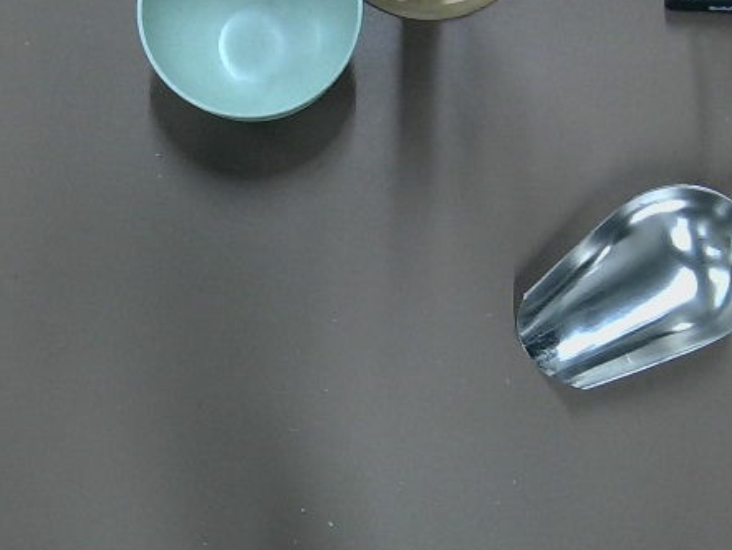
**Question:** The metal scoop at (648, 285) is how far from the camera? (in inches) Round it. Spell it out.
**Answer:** nineteen inches

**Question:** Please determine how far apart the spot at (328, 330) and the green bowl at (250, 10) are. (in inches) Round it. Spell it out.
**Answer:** nine inches

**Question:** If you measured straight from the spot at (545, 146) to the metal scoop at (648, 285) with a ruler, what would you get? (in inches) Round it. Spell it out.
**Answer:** four inches

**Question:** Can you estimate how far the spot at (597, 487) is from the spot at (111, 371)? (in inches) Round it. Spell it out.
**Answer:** twelve inches

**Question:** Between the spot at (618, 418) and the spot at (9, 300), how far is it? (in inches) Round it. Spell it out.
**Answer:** sixteen inches

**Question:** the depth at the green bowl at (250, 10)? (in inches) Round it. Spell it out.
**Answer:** twenty inches

